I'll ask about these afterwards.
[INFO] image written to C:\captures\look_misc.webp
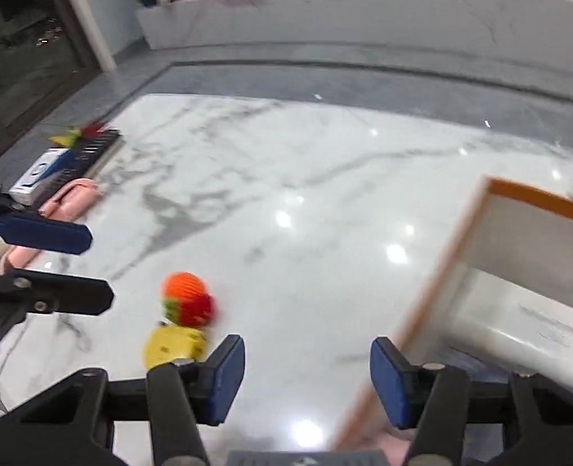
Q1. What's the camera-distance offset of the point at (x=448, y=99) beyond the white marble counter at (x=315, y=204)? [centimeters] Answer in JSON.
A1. {"value_cm": 77.8}

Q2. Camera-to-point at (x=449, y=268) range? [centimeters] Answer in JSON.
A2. {"value_cm": 23.2}

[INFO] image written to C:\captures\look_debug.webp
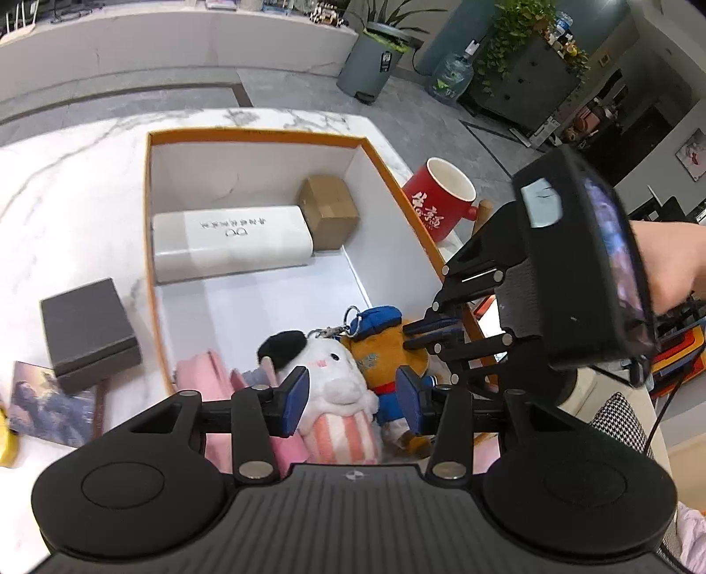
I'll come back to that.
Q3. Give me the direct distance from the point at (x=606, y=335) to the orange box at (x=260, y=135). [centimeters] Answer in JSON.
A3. {"value_cm": 27.8}

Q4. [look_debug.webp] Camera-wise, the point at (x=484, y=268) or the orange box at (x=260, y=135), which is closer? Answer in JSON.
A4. {"value": "point at (x=484, y=268)"}

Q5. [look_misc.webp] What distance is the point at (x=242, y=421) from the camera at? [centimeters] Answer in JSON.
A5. {"value_cm": 29.9}

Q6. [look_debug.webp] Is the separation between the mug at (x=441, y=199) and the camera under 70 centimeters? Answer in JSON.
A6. {"value": true}

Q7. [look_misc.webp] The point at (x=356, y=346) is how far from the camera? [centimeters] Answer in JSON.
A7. {"value_cm": 31.9}

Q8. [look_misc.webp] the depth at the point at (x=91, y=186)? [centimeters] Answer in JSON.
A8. {"value_cm": 56.2}

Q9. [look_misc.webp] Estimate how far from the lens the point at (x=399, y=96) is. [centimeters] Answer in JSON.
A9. {"value_cm": 129.1}

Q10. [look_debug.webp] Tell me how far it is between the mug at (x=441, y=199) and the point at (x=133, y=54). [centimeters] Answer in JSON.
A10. {"value_cm": 146.5}

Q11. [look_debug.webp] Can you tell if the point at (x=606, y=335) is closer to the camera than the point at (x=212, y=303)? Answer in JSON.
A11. {"value": true}

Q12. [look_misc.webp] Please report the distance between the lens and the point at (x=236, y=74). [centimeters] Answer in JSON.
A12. {"value_cm": 172.9}

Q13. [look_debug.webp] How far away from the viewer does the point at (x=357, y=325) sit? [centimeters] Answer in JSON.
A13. {"value_cm": 26.4}

